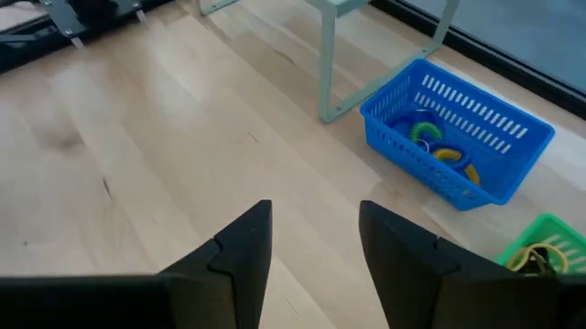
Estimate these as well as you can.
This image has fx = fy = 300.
**Within the frame, could more equal-width items be lined up side by side to the right of the blue basket near <505, 137> than to its left?**
no

**Between the green basket near <550, 231> and the image centre, which has the smaller pixel x-coordinate, the centre or the object?**
the centre

